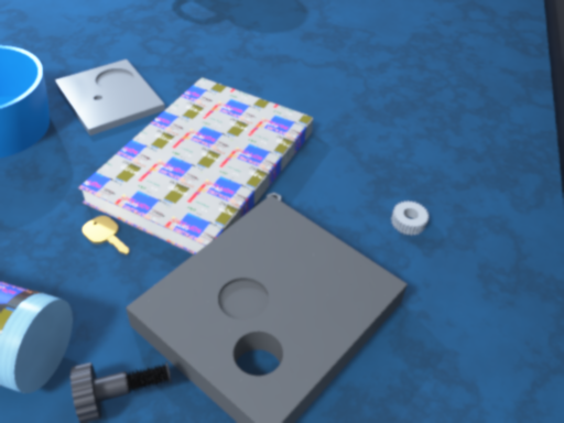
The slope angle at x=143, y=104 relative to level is 2°.
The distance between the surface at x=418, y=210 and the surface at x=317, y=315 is 16.1 cm.
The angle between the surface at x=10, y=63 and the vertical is 5°.
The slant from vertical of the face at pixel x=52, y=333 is 0°.
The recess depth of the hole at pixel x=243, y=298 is 0.4 cm.
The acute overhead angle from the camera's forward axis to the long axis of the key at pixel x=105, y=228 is 49°.
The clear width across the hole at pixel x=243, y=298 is 3.9 cm.
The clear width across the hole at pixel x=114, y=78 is 4.3 cm.
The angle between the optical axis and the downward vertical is 43°.
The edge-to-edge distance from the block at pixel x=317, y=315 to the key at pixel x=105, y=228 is 5.7 cm.
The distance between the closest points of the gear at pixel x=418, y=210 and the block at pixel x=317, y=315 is 6.5 cm.
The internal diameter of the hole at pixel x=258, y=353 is 3.6 cm.
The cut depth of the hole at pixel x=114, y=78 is 0.4 cm.
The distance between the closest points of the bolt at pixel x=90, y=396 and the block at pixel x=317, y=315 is 0.8 cm.
